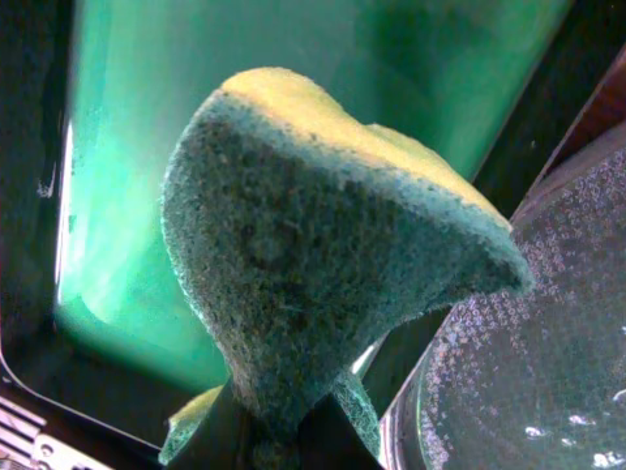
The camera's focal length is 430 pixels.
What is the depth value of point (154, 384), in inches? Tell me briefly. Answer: It's about 9.6 inches away.
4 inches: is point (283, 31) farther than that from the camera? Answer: Yes.
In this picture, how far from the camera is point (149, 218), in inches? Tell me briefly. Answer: About 8.0 inches from the camera.
